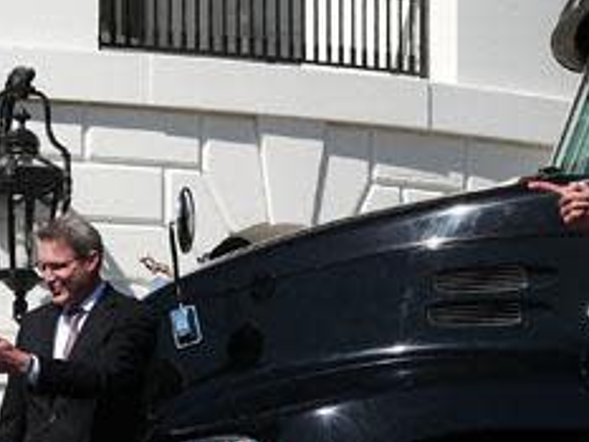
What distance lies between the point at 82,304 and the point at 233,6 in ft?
32.8

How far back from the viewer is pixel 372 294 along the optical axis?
12.5 m

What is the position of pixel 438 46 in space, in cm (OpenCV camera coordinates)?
(95, -115, 2219)

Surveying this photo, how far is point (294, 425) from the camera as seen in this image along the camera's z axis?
39.7 ft

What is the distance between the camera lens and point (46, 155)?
20518 mm

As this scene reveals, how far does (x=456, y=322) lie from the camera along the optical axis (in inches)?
491

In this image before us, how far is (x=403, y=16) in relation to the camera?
73.0 feet

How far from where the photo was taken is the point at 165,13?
22.0 metres

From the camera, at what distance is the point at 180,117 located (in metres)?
21.0

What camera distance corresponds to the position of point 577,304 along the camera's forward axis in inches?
489

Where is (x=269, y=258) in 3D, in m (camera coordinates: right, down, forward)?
(-0.10, 0.14, 12.73)

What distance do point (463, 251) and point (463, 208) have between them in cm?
18

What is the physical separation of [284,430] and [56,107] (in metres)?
8.72

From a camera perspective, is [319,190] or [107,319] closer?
[107,319]

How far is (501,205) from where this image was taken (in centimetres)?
1255

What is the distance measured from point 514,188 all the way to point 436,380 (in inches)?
36.6

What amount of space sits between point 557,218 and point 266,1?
10.0 meters

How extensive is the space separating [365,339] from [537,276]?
68 cm

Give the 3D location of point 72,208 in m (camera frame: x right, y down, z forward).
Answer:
(-1.36, -0.08, 20.56)

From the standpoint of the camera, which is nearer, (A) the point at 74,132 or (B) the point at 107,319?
(B) the point at 107,319

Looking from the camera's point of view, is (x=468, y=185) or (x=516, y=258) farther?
(x=468, y=185)
